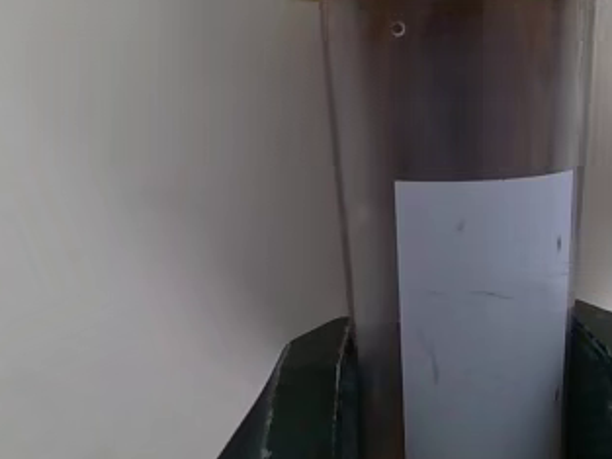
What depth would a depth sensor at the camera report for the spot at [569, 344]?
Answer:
about 7.8 cm
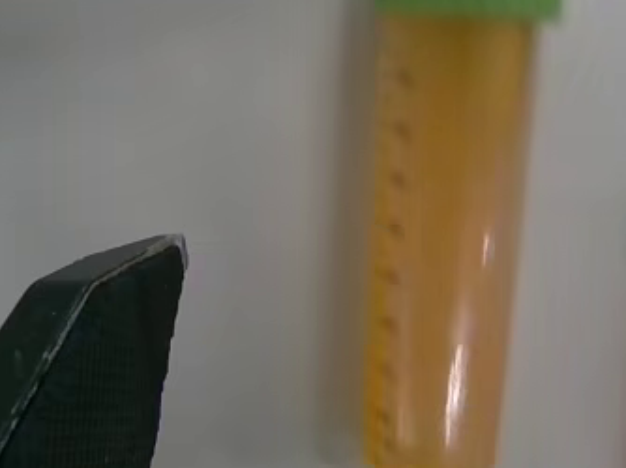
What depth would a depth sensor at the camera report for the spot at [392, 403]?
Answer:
about 14.2 cm
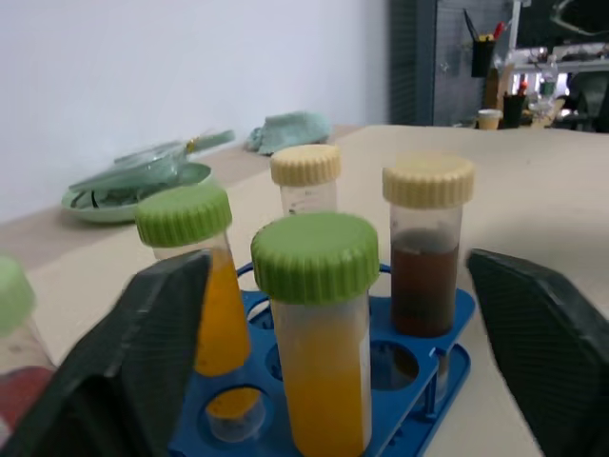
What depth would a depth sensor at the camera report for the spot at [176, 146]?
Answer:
about 51.1 cm
